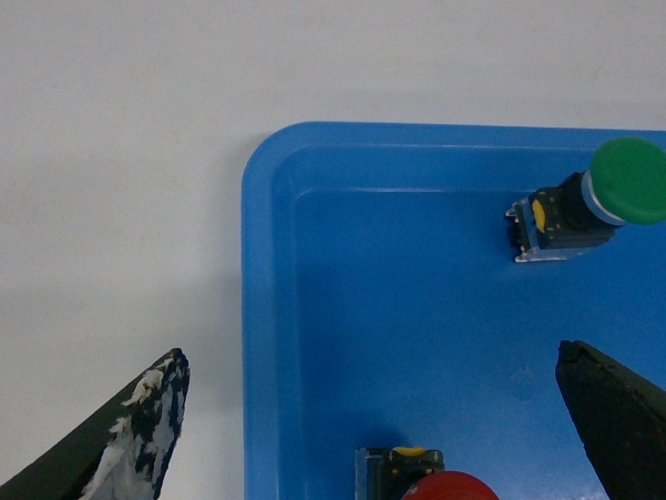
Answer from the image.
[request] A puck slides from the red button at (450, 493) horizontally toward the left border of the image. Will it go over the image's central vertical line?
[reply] yes
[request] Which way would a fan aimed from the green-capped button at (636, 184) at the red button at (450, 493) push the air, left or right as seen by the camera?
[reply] left
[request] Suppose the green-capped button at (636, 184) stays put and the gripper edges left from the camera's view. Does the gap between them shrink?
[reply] no
